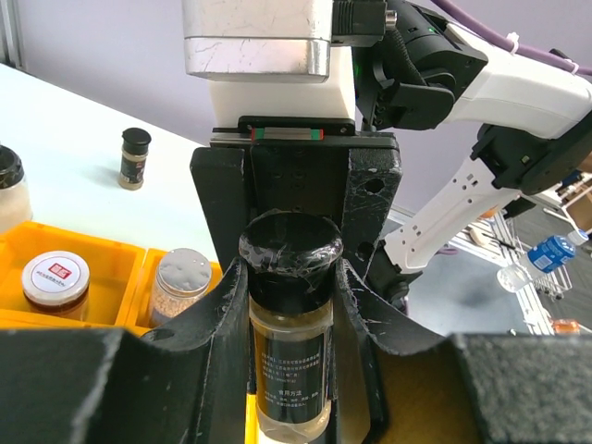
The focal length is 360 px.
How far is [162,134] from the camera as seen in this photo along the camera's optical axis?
73.5cm

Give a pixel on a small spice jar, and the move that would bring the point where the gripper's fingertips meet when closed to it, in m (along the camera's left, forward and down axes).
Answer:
[134,157], offset (0.258, 0.418, -0.124)

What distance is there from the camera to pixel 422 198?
913mm

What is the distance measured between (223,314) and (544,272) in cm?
96.2

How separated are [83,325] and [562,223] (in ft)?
13.470

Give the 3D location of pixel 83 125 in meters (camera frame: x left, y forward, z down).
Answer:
(0.399, 0.663, -0.184)

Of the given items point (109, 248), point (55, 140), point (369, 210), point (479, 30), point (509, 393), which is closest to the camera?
point (509, 393)

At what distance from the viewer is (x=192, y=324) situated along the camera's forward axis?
82 mm

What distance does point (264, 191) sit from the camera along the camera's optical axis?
0.542 ft

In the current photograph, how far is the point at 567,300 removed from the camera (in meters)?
2.580

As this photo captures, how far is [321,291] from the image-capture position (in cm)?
14.1

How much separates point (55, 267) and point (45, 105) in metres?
0.421

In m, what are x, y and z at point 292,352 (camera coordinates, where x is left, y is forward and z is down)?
(0.003, 0.145, 0.051)

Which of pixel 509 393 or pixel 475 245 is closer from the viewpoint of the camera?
pixel 509 393

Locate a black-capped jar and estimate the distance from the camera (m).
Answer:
(291, 342), 0.143 m

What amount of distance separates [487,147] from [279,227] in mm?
372

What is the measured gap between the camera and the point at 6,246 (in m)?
0.439

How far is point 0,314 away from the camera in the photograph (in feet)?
1.183
